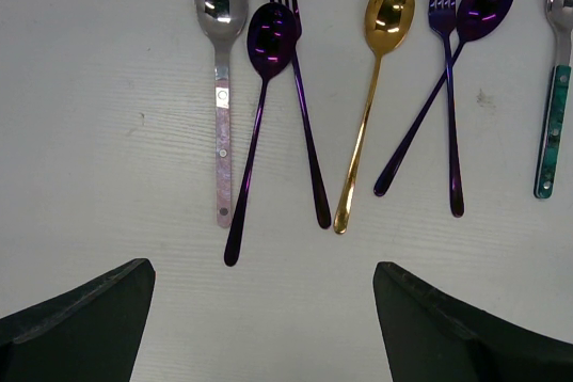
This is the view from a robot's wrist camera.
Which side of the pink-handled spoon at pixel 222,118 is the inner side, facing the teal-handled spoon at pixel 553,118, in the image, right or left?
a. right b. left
a.
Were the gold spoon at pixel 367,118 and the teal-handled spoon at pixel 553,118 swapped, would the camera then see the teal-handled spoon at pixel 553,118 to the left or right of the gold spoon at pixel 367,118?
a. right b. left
b.
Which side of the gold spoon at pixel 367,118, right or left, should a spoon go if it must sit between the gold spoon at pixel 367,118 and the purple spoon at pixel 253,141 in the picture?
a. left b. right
a.
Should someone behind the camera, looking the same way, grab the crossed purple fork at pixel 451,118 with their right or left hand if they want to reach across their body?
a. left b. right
a.
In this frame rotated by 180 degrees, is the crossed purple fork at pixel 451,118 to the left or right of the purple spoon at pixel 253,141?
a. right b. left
b.
